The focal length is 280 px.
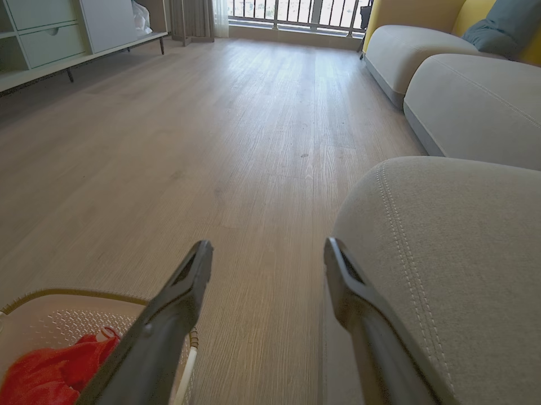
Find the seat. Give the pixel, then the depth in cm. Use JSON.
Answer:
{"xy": [496, 253], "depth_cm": 24.7}

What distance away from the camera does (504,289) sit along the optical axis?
8.62 inches

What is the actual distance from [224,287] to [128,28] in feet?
6.07

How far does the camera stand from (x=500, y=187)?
0.33 meters

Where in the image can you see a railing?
(293, 12)

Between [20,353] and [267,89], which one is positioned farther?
[267,89]

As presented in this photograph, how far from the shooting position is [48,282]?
0.58m

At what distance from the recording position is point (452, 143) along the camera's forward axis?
0.90 metres

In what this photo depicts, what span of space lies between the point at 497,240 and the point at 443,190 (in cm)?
8.7

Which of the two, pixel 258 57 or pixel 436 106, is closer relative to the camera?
pixel 436 106

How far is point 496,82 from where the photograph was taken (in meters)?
0.81

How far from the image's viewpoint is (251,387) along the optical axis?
0.47 meters

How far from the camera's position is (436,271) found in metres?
0.25

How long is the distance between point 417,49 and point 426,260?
1.41 m

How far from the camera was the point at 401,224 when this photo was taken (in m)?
0.32

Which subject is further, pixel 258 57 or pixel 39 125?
pixel 258 57

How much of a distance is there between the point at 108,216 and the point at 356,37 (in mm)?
2963

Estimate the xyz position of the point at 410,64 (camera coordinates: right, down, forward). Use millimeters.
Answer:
(675, -665, 1351)

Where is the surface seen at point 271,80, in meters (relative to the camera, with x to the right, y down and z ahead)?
(0.009, -0.807, 1.842)

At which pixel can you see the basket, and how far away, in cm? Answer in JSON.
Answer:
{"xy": [46, 323], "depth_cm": 39.2}
